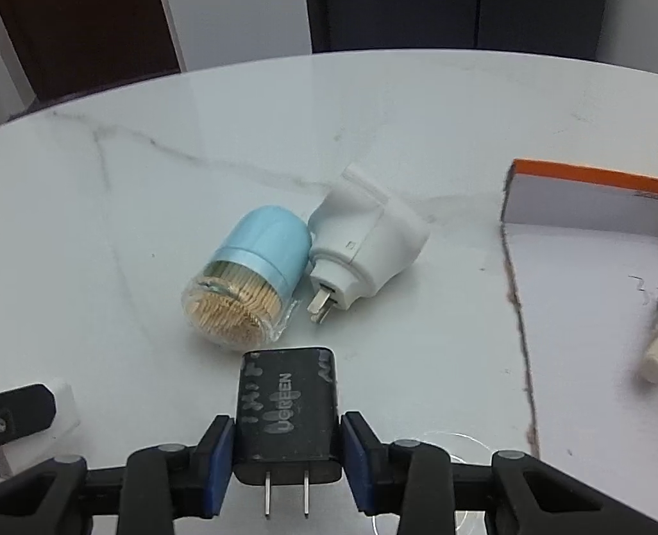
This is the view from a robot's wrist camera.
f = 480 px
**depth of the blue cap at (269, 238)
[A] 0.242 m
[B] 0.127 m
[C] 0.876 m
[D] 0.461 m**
A

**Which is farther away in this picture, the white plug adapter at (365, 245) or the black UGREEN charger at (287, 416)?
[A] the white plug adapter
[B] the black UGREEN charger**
A

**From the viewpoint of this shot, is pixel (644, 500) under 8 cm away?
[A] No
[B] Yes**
A

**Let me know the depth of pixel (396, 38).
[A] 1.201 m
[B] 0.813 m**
A

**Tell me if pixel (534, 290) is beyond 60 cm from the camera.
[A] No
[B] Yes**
A

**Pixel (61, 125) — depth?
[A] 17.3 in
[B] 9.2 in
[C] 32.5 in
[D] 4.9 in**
A

